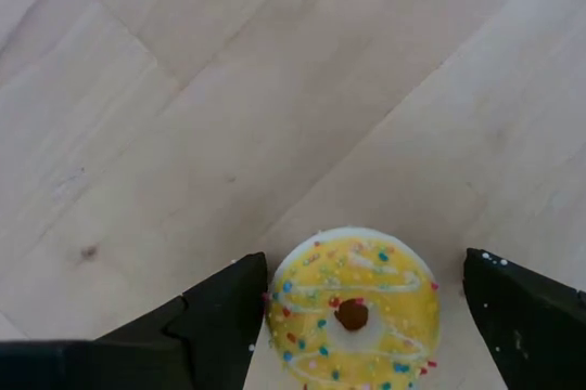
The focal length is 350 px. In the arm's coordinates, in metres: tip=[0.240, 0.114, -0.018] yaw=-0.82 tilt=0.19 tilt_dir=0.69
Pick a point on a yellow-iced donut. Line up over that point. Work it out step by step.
Yellow-iced donut: at (352, 309)
Spot straight below the gripper: (361, 259)
Offset right in the picture ≈ -0.003 m
Offset up in the picture ≈ -0.009 m
Picture right, in the arm's axes = (cos(yaw), sin(yaw)) = (cos(-0.82), sin(-0.82)) = (0.682, -0.731)
Picture up, in the arm's axes = (-sin(yaw), cos(yaw)) = (0.731, 0.682)
Move = offset right · picture right + offset up · picture up = -0.003 · (0.682, -0.731) + (-0.009) · (0.731, 0.682) = (-0.009, -0.004) m
Goal = tip + move = (0.240, 0.114) + (-0.009, -0.004) = (0.231, 0.110) m
Length of the move = √((-0.009)² + (-0.004)²) = 0.010 m
Lined up before moving (within 0.02 m)? 0.010 < 0.02, so yes
